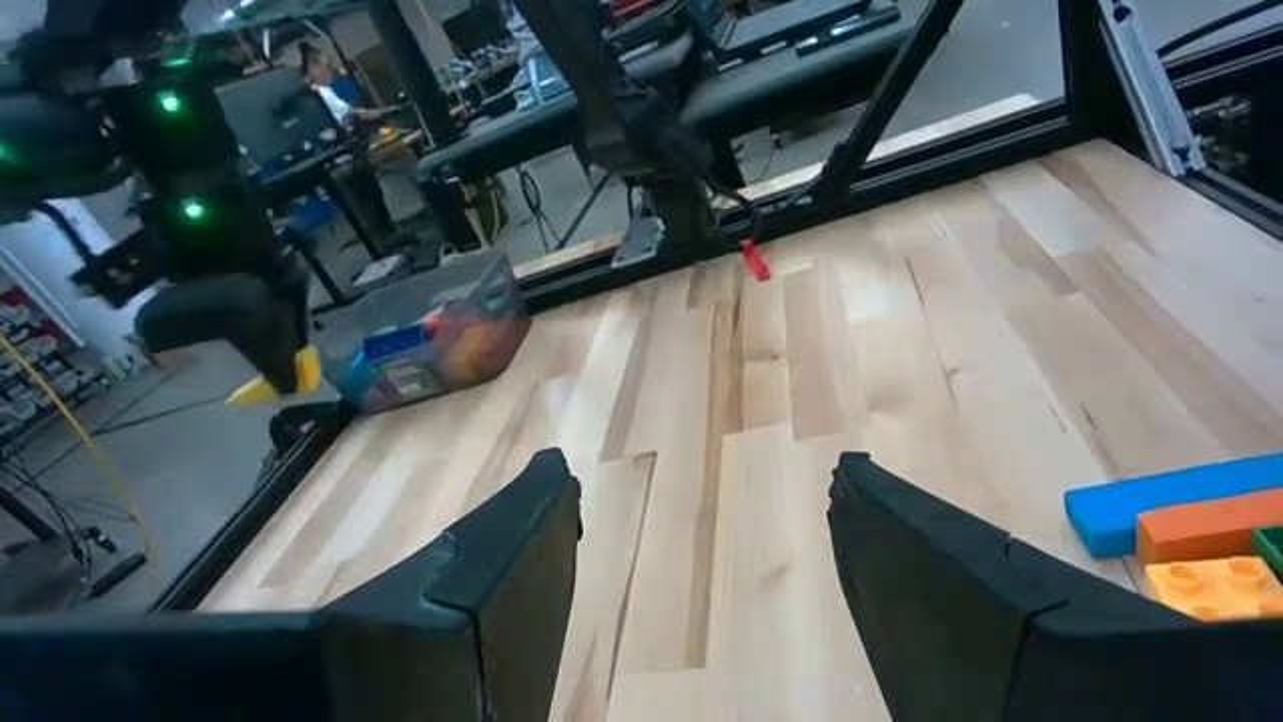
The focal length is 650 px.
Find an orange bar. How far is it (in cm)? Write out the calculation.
Pixel: (1187, 532)
Edges: (1206, 502), (1215, 556)
Apparent size = √((1215 − 1206)² + (556 − 502)²) = 55 px
Real size ≈ 1.8 cm
Depth = focal length × real size ÷ apparent size = 650 × 1.8 ÷ 55 = 21.3 cm
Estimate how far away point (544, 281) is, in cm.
73.4
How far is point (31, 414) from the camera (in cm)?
402.3
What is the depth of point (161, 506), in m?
2.909
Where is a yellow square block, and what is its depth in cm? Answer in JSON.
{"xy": [1213, 590], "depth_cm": 20.5}
